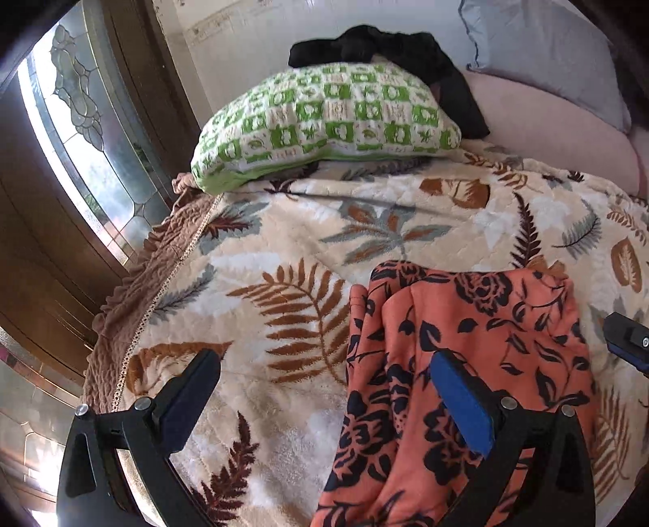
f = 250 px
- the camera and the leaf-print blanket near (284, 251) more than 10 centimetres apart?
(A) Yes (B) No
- (A)
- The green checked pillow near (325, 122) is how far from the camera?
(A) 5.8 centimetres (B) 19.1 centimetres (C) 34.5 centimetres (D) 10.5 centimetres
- (C)
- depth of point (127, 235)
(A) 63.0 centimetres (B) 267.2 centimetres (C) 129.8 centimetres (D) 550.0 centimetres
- (A)
